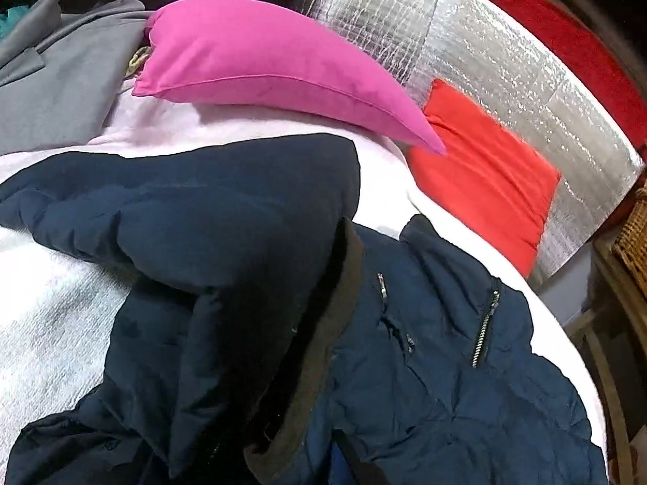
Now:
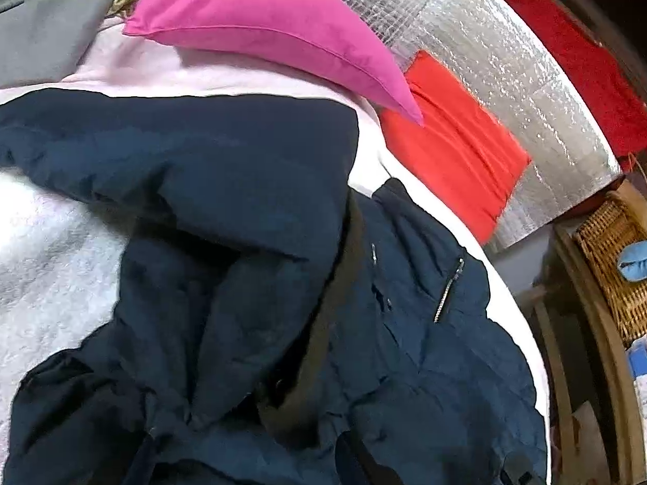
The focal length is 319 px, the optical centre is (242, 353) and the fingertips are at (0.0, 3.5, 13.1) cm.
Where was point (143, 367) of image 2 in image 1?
[128, 421]
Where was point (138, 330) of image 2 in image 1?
[123, 385]
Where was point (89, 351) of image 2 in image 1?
[85, 409]
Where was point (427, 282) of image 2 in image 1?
[460, 320]
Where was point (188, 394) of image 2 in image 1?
[164, 443]
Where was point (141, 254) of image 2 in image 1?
[133, 310]
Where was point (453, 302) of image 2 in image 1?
[492, 340]
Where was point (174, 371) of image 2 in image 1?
[152, 423]
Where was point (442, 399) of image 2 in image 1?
[479, 447]
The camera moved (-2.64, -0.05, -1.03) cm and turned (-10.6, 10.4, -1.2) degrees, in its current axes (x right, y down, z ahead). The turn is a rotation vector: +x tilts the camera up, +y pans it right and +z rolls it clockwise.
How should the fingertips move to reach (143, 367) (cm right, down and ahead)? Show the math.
In image 1: (128, 421)
Lens distortion: small
With the camera's turn undone = (128, 421) rotated by (10.6, -10.4, 1.2) degrees = (60, 361)
Shift in x = 60 − 143 = -83 px
Pixels from centre = 60 − 242 = -182 px
Depth = (focal length × move right − pixels from centre × move ahead) / shift = (319 × (-2.64) − (-182) × (-1.03)) / (-83) = (-842.16 − 187.46) / (-83) = -1029.62 / (-83) = 12.4 cm
Right of the camera ≈ -4.0 cm
Down from the camera ≈ 0.6 cm
Offset = (right, down, depth) − fingertips = (-4.0, 0.6, 12.4) − (0.0, 3.5, 13.1) = (-4.0, -2.9, -0.7) cm
Between the fingers? no
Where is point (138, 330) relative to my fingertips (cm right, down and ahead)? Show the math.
In image 1: (123, 385)
Lens distortion: small
With the camera's turn undone = (123, 385) rotated by (10.6, -10.4, 1.2) degrees = (51, 322)
Shift in x = 51 − 138 = -87 px
Pixels from centre = 51 − 242 = -191 px
Depth = (focal length × move right − pixels from centre × move ahead) / shift = (319 × (-2.64) − (-191) × (-1.03)) / (-87) = (-842.16 − 196.73) / (-87) = -1038.89 / (-87) = 11.9 cm
Right of the camera ≈ -4.1 cm
Down from the camera ≈ -0.9 cm
Offset = (right, down, depth) − fingertips = (-4.1, -0.9, 11.9) − (0.0, 3.5, 13.1) = (-4.1, -4.4, -1.2) cm
Between the fingers? no
